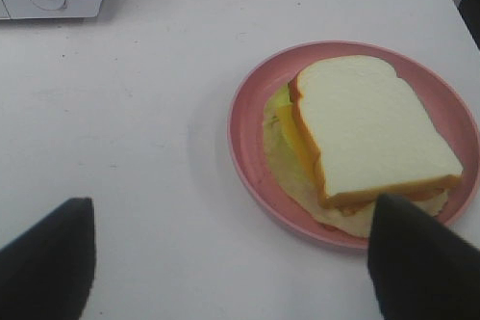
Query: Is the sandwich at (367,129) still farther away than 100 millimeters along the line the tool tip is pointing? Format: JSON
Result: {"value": true}
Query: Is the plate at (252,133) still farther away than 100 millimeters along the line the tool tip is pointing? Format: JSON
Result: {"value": true}
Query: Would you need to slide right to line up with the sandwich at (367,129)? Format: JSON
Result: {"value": true}
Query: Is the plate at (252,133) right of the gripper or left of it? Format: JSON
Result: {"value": "right"}
